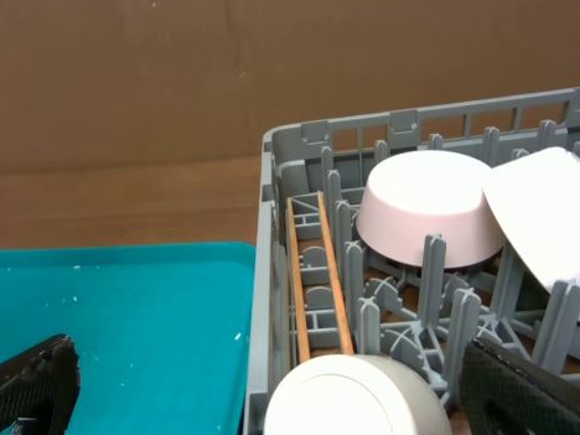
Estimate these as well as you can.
gripper approach distance the white bowl @ (575, 236): 121 mm
L/R offset from the jaws to the teal tray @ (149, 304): 110 mm left
lateral correction for the white bowl @ (575, 236): right
forward gap from the fingertips along the gripper's axis to the teal tray: 227 mm
